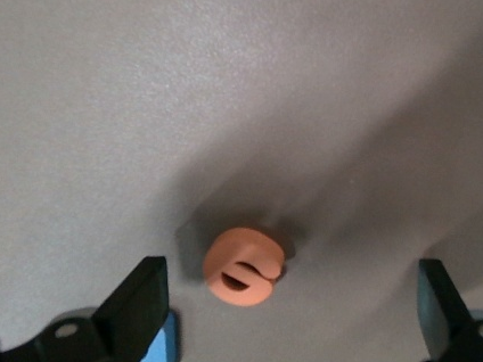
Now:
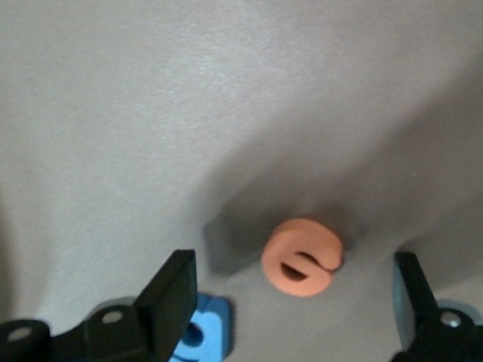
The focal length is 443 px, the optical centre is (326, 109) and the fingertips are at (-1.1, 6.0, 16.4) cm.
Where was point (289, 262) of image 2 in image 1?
[229, 271]
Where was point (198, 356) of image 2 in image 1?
out of view
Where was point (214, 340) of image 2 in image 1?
[159, 352]
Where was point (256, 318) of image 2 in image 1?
[202, 328]
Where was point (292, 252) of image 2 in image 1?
[232, 262]
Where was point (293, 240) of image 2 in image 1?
[233, 250]
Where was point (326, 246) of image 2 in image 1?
[267, 255]
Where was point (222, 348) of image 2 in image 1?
[168, 360]
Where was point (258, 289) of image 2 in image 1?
[201, 299]
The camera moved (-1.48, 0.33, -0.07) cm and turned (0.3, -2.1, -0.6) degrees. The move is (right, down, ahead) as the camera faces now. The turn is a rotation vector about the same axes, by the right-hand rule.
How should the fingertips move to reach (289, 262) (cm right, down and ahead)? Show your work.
Same point in image 1: (229, 271)
Lens distortion: small
Corrected for the turn = (229, 271) rotated by (-0.3, 2.1, 0.6) degrees = (244, 271)
Parallax in x = 244 - 289 = -45 px
Pixels from centre = 244 - 326 = -82 px
Depth = (focal length * move right - pixels from centre * move ahead) / parallax = (443 * (-1.48) - (-82) * (-0.07)) / (-45) = (-655.64 - 5.74) / (-45) = -661.38 / (-45) = 14.7 cm
Right of the camera = (x - centre x) * depth / focal length = (289 - 326) * 14.7 / 443 = -1.2 cm
Down from the camera = (y - centre y) * depth / focal length = (262 - 109) * 14.7 / 443 = 5.1 cm
Offset = (right, down, depth) - fingertips = (-1.2, 5.1, 14.7) - (-1.1, 6.0, 16.4) = (-0.1, -0.9, -1.7) cm
Would closing now pinch that exact spot? maybe
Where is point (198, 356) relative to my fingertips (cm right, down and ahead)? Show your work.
Same point in image 1: out of view, so can't triangulate
Depth by eye ~ 16.4 cm
Right of the camera ~ -4.8 cm
Down from the camera ~ 9.3 cm
Offset = (right, down, depth) - fingertips = (-4.8, 9.3, 16.4) - (-1.1, 6.0, 16.4) = (-3.7, 3.3, 0.0) cm
Would closing now pinch that exact spot? no
